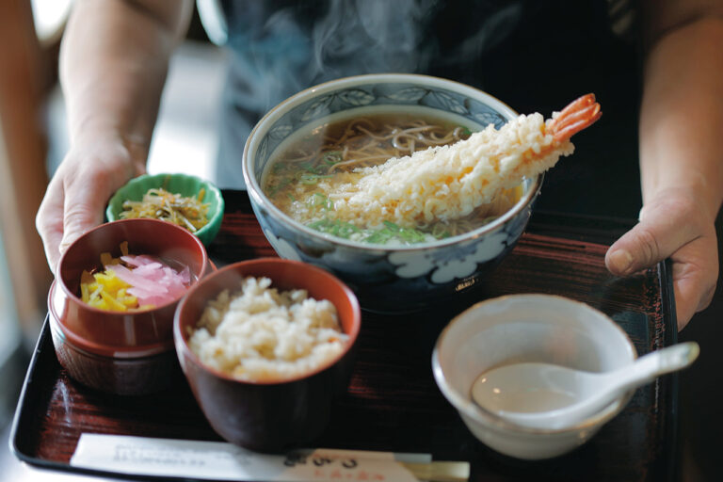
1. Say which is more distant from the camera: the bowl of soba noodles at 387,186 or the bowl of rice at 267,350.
bowl of soba noodles
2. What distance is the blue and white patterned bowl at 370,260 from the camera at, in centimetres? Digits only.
58.6
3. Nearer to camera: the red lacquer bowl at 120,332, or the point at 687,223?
red lacquer bowl at 120,332
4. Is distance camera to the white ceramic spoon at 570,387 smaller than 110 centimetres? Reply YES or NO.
YES
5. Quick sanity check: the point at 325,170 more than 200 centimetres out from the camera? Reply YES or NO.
NO
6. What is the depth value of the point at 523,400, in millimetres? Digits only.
585
